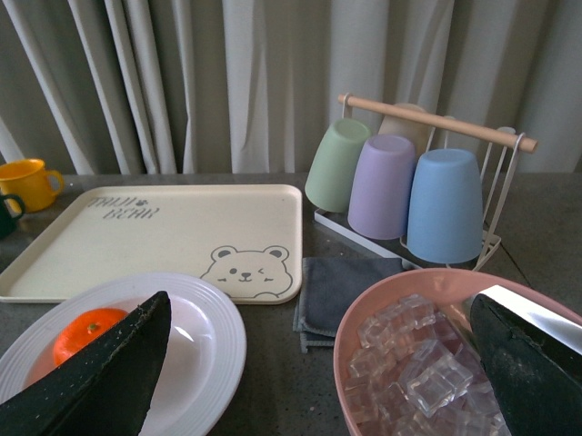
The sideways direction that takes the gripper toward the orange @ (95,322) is left.
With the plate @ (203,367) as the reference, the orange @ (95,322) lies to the left in the picture.
